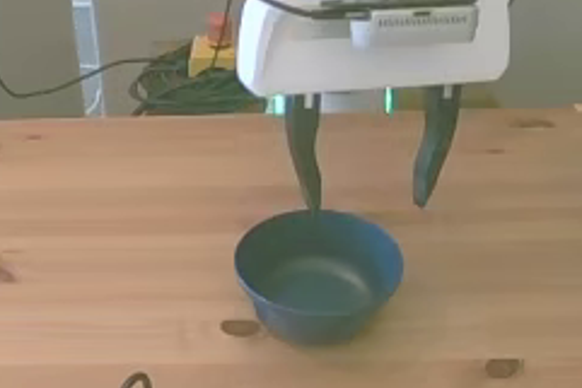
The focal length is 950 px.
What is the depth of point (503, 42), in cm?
68.2
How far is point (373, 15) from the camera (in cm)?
65.6
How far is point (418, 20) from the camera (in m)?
0.67
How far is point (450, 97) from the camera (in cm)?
69.4
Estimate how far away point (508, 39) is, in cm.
68.3
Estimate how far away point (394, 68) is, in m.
0.67
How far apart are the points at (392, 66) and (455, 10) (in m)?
0.06
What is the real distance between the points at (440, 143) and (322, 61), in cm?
12.0
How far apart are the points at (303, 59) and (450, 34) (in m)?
0.11
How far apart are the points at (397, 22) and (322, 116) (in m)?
0.08
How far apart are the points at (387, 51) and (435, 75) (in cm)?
4.3
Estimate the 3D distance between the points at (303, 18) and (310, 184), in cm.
12.3
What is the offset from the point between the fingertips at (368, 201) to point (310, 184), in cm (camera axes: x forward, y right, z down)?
-2.6, -4.7, -1.3
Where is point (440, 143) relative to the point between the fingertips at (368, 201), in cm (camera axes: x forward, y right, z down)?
-1.4, 5.1, -4.3
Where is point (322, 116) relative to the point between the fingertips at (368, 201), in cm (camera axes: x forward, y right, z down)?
-4.2, -4.0, -6.1
